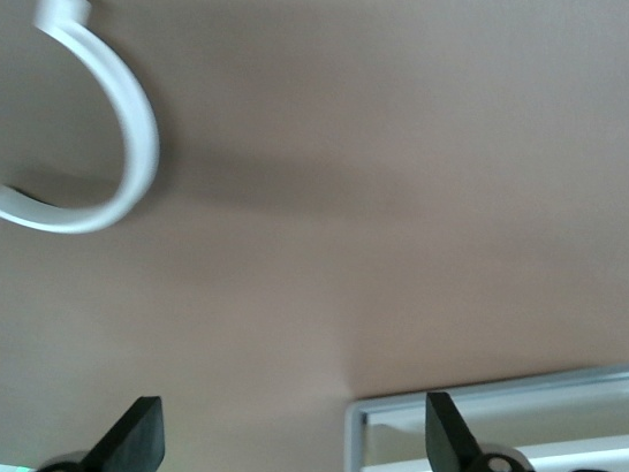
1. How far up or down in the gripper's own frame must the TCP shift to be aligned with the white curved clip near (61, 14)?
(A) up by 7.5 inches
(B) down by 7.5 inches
(A)
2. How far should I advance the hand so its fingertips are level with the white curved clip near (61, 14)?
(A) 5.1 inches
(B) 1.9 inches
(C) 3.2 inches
(A)
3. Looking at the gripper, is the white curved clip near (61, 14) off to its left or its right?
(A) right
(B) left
(B)
